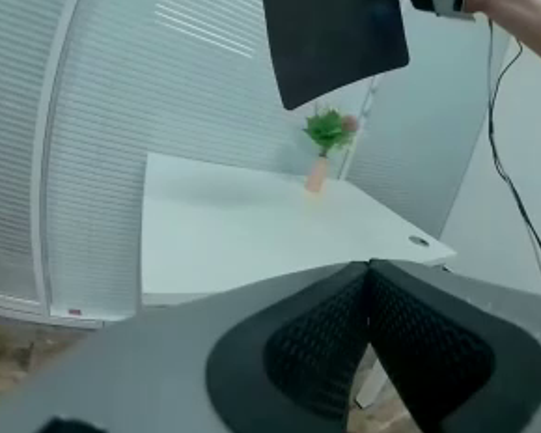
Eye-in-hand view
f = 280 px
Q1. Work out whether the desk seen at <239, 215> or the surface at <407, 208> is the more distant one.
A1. The surface at <407, 208>

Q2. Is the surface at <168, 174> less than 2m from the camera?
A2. Yes

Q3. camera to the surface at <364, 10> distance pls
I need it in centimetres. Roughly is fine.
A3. Approximately 34cm

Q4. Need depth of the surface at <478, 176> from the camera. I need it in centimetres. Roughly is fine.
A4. Approximately 164cm

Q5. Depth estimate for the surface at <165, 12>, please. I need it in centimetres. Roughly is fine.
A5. Approximately 73cm

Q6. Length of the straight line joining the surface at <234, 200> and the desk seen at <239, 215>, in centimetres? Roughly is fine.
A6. Approximately 8cm

